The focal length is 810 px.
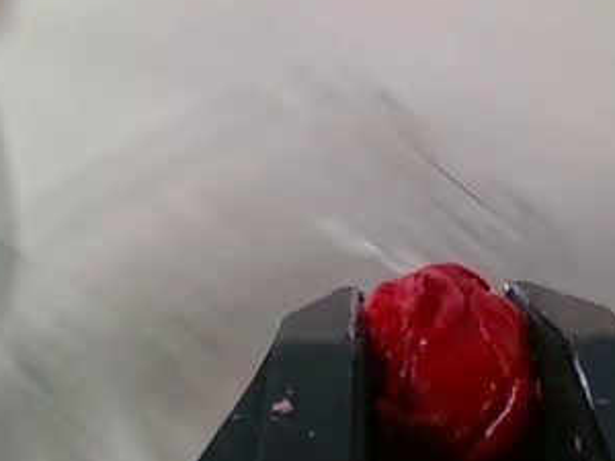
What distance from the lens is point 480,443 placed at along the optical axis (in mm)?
76

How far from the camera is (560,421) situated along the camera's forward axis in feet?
0.239

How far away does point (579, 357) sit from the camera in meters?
0.072

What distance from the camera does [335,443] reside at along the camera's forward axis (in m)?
0.065

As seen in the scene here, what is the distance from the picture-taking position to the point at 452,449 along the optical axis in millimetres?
76

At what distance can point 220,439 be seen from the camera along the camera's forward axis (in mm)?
69

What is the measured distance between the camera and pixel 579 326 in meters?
0.077

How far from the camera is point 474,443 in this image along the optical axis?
76 mm
